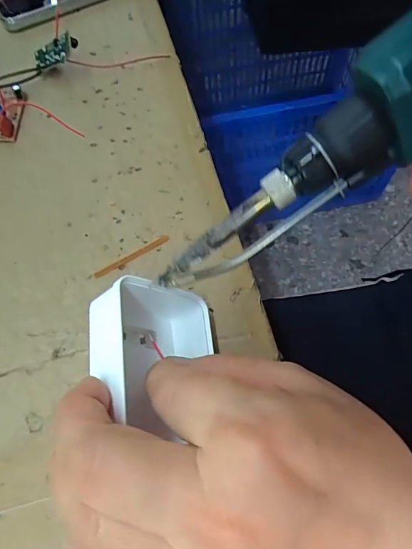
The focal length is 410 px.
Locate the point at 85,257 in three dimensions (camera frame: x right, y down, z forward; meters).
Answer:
(-0.070, -0.010, 0.239)

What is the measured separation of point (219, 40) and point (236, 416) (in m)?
1.26

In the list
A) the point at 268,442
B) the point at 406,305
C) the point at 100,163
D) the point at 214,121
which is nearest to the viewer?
the point at 268,442

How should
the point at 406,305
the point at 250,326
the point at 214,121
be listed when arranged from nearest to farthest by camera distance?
the point at 250,326 < the point at 406,305 < the point at 214,121

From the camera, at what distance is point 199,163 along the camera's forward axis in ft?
0.86

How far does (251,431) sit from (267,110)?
2.453ft

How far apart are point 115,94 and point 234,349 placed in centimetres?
20.3

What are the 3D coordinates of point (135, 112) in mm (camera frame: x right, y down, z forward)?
(-48, -112, 284)

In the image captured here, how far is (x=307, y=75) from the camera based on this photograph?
50.64 inches

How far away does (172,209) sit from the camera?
248mm

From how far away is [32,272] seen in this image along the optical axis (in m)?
0.24

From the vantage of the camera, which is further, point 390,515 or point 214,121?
point 214,121

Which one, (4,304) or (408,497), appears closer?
(408,497)

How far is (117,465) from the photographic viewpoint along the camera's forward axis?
11.2 cm

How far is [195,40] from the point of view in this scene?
1.16 metres

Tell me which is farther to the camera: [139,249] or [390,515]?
[139,249]

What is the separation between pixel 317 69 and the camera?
1.27 meters

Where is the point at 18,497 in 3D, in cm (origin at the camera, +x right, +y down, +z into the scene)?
(-8.5, 10.1, 18.8)

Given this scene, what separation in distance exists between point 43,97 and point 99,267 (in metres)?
0.15

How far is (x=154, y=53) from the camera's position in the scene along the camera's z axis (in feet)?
1.01

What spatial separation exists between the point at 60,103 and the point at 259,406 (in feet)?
0.86

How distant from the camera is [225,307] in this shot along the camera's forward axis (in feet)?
0.72

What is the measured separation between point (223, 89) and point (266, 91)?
6.21 inches
